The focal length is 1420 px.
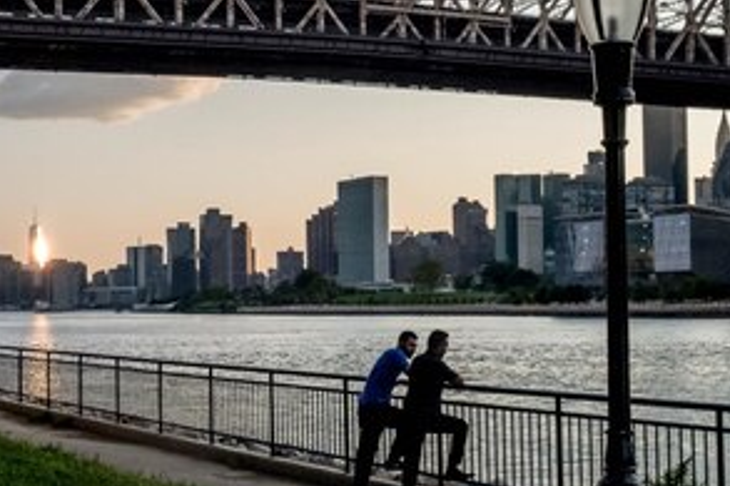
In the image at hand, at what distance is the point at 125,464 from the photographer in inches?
651

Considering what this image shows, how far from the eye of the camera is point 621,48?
7274mm

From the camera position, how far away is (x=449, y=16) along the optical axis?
7893 cm

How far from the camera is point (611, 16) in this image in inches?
284

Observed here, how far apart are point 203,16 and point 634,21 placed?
68552 millimetres

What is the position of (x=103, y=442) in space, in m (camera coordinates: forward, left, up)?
(19.66, 3.65, -2.78)

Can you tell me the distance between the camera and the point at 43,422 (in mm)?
22989

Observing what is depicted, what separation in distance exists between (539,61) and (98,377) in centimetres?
3262

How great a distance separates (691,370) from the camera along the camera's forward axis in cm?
5548

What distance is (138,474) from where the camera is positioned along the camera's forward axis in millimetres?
14903

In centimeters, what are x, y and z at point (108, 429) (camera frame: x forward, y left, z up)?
(2068, 377, -274)

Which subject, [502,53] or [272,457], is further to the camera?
[502,53]

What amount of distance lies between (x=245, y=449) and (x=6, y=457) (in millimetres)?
3380

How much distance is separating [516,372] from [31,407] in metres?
34.6

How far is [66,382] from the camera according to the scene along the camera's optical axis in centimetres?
4905

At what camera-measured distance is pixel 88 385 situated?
42.8 m

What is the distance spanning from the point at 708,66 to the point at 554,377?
107ft

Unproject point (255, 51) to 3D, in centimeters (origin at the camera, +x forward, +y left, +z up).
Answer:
(6583, 511, 892)

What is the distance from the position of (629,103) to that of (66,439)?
1410 cm

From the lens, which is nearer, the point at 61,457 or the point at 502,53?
the point at 61,457
